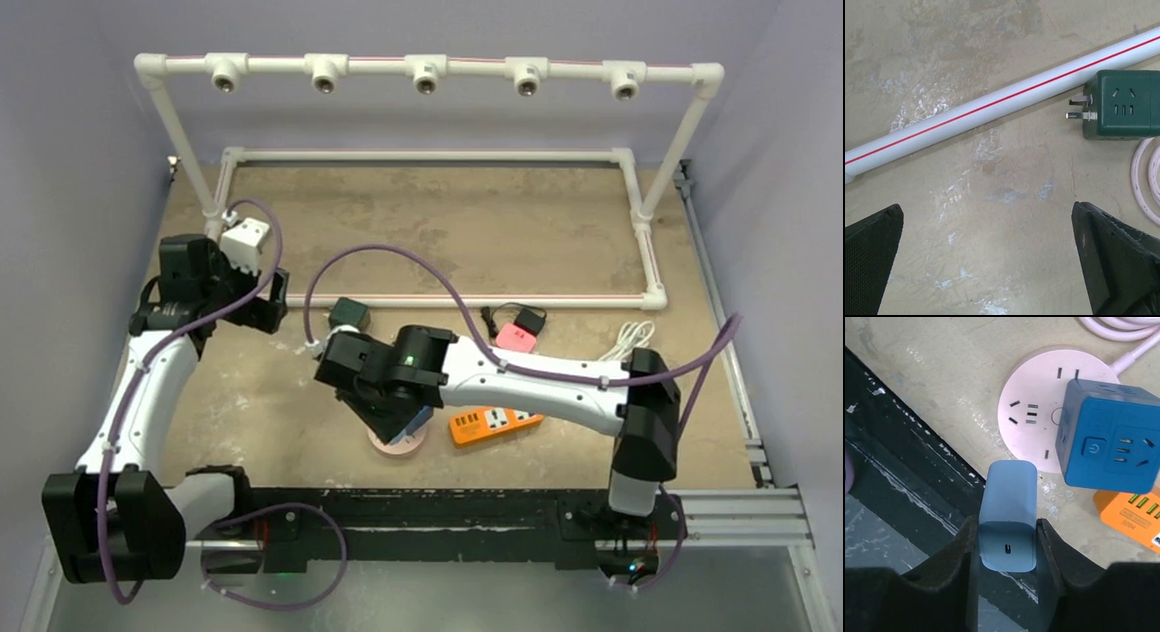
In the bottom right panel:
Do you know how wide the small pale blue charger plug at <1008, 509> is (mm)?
26 mm

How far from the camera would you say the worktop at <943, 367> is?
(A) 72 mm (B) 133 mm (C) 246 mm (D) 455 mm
C

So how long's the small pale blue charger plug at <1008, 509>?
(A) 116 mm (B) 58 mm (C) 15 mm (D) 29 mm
B

